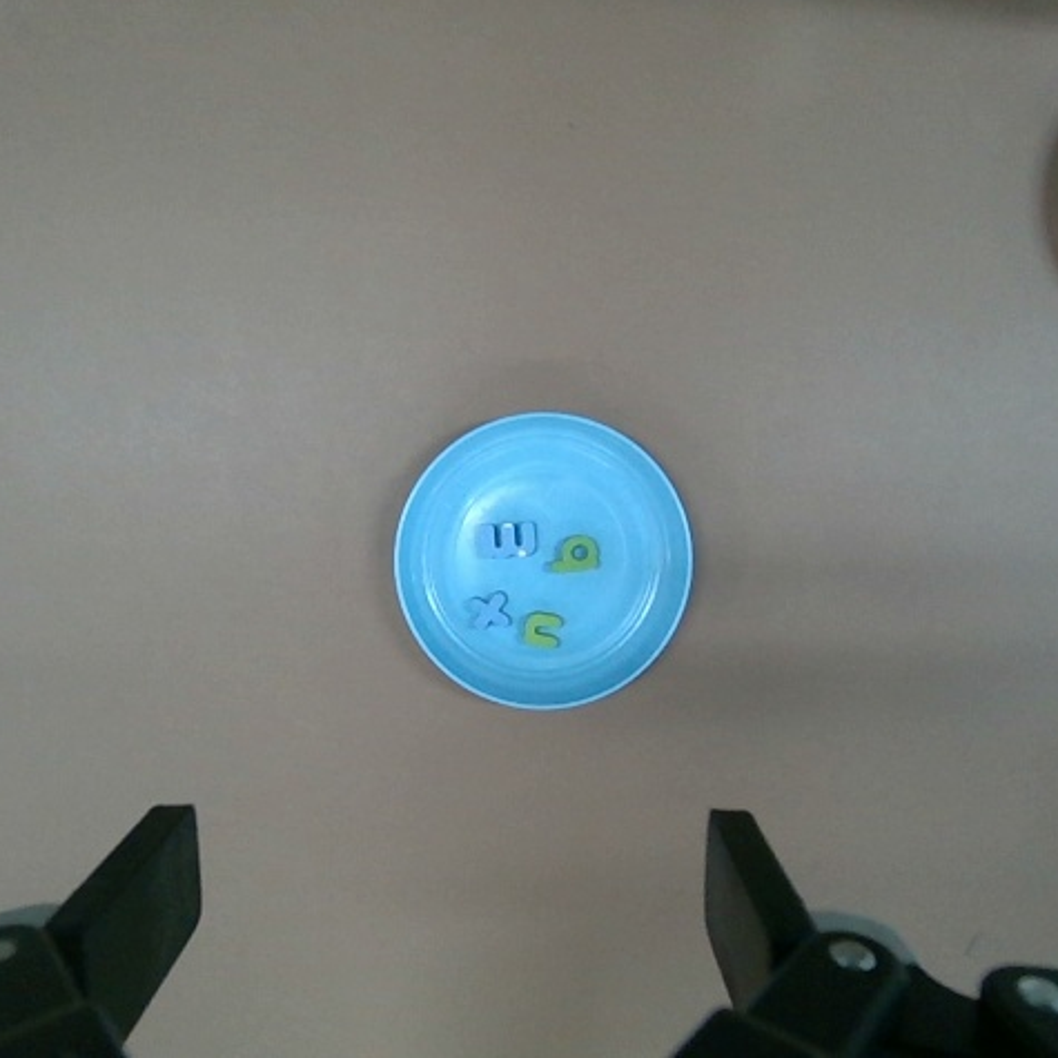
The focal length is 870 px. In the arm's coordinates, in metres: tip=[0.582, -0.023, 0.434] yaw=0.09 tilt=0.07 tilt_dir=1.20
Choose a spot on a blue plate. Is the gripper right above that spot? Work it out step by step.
Blue plate: pixel (546, 535)
Going straight down, the gripper lands at: (473, 608)
Error right in the image ≈ 0.052 m
Error up in the image ≈ 0.049 m
Image right, in the arm's axes = (cos(yaw), sin(yaw)) = (cos(0.09), sin(0.09)) = (0.996, 0.090)
Image up, in the arm's axes = (-sin(yaw), cos(yaw)) = (-0.090, 0.996)
Move = error right · image right + error up · image up = 0.052 · (0.996, 0.090) + 0.049 · (-0.090, 0.996) = (0.047, 0.053) m
Goal = tip + move = (0.582, -0.023) + (0.047, 0.053) = (0.629, 0.030) m
Length of the move = √(0.047² + 0.053²) = 0.071 m
Lined up (within 0.02 m)? 0.071 ≥ 0.02, so no
